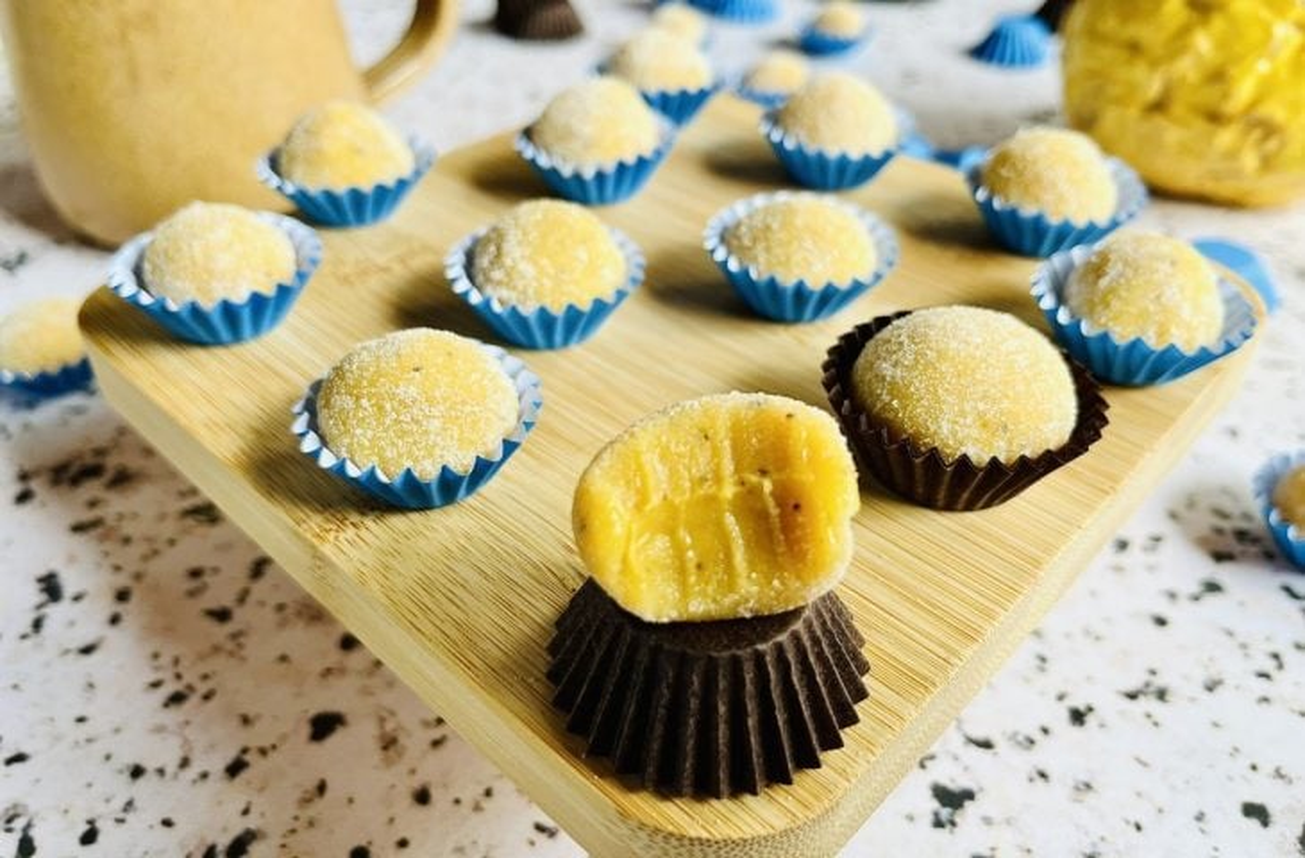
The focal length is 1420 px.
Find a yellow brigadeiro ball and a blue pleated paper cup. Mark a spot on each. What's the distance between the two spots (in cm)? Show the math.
Yellow brigadeiro ball: pixel (719, 508), depth: about 16.4 cm
Blue pleated paper cup: pixel (406, 478), depth: about 20.5 cm
Difference across the image: about 4.3 cm
Depth difference = 20.5 - 16.4 = 4.1 cm
Distance = sqrt(difference across the image^2 + depth difference^2) = sqrt(4.3^2 + 4.1^2) = 5.9 cm
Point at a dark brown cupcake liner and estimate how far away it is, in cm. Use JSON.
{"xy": [708, 694], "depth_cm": 17.0}
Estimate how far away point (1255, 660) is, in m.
0.23
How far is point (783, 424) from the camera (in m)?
0.17
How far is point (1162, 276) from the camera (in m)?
0.24
